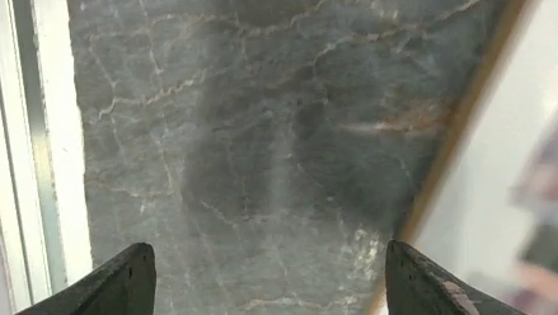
Ranking point (228, 114) and point (156, 314) by depth, the farther comes out as point (156, 314).
Point (243, 192) lies at roughly 16.2 cm from the camera.
Point (83, 14) has a depth from the camera of 15.7 cm.
The distance from point (243, 192) to point (83, 14) is 6.8 cm.
The distance between the lens and point (525, 227) is 14.1 cm.
